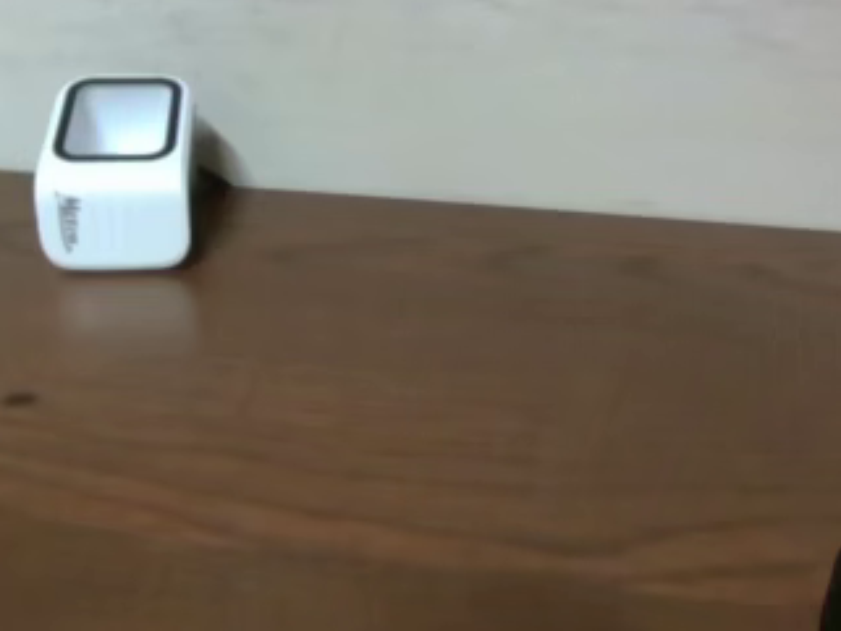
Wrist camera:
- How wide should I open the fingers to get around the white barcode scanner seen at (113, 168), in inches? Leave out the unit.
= 3.4
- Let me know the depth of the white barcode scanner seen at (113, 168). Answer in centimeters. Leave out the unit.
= 48.0
